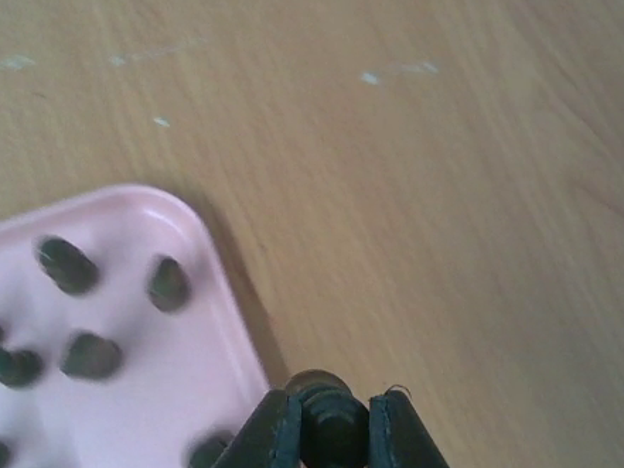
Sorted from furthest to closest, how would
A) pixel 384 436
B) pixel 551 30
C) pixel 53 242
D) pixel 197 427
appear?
1. pixel 551 30
2. pixel 197 427
3. pixel 53 242
4. pixel 384 436

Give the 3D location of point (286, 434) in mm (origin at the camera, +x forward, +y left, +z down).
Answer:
(72, 3, 26)

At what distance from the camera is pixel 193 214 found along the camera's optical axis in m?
0.238

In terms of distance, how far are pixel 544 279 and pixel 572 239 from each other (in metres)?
0.027

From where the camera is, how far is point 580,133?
28.5cm

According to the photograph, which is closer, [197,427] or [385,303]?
[197,427]

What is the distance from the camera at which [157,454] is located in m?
0.218

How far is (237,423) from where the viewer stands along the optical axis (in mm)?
224

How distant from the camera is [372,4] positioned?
11.75 inches

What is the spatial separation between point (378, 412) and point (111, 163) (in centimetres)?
21.2

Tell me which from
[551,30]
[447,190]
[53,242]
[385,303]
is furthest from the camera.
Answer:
[551,30]

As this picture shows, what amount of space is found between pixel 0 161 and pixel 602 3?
333mm

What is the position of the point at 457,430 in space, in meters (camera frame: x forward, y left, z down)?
(0.233, -0.062, 0.083)

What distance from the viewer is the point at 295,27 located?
289 millimetres

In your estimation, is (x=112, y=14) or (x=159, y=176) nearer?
(x=159, y=176)

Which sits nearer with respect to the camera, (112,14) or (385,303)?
(385,303)

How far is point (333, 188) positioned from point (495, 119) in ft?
0.314

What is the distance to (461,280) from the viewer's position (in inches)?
10.01

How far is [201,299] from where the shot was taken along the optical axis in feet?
0.780

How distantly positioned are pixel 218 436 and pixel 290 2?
218 mm

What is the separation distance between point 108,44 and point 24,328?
14.1 centimetres

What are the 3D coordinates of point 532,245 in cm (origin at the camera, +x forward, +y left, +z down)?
(26.3, -10.6, 0.5)

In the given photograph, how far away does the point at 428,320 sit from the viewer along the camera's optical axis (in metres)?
0.247
